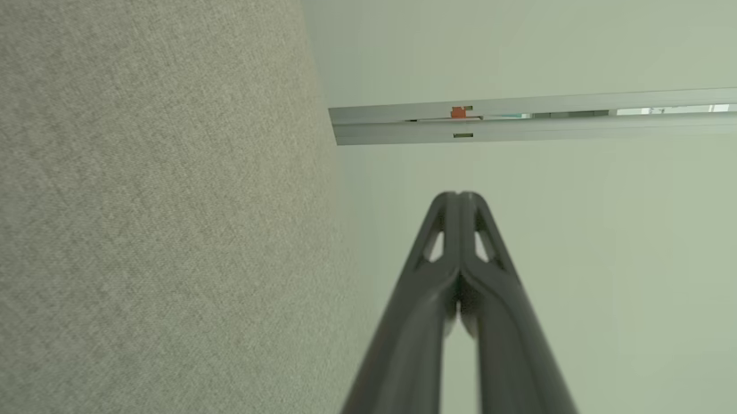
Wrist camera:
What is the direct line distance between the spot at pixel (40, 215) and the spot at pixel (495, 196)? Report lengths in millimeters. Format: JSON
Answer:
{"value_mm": 727}
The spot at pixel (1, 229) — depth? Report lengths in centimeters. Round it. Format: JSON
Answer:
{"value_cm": 15}
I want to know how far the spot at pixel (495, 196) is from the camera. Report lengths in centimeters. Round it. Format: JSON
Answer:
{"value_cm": 80}
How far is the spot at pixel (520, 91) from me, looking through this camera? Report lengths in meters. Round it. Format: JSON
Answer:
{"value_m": 0.68}
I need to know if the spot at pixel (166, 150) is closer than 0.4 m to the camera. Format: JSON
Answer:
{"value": true}
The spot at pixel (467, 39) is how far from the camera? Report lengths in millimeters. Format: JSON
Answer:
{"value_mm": 648}
